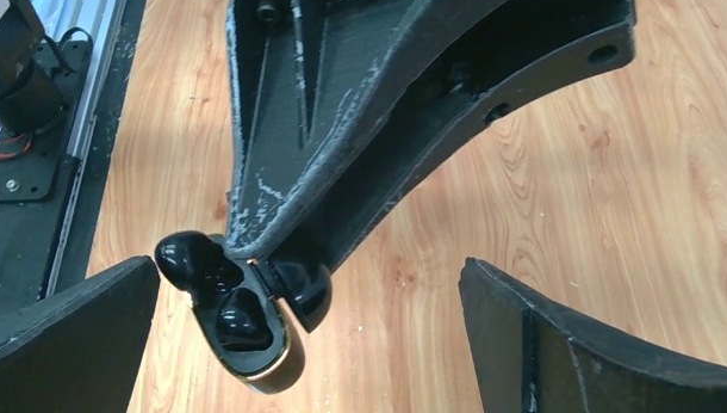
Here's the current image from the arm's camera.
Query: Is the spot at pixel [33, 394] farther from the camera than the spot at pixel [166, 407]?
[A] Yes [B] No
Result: B
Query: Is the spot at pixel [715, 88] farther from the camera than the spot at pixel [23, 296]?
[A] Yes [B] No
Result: A
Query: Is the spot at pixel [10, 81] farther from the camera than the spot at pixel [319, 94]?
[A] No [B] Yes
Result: B
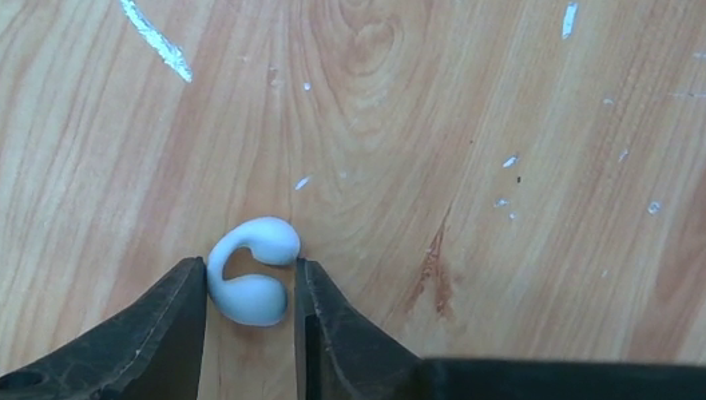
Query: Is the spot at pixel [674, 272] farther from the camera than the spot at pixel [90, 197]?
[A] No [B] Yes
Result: B
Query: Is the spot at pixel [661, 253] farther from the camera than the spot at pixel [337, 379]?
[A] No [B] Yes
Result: B
